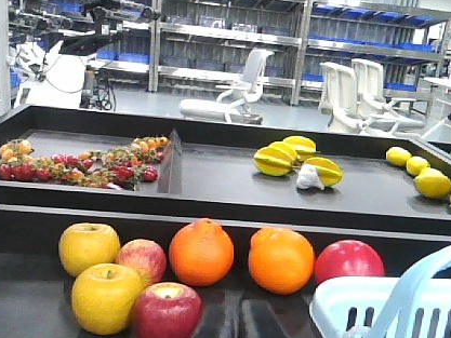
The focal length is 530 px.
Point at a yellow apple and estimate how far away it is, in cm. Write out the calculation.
Position in the image: (89, 244)
Edges: (60, 256), (116, 233)
Apparent size = sqrt((116 - 60)**2 + (256 - 233)**2) = 61 px
Actual size ~ 7.8 cm
Distance from the camera = focal length * actual size / apparent size = 530 * 7.8 / 61 = 67.8 cm
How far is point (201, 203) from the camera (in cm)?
89.6
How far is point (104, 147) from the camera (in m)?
1.417
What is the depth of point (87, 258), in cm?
70.1
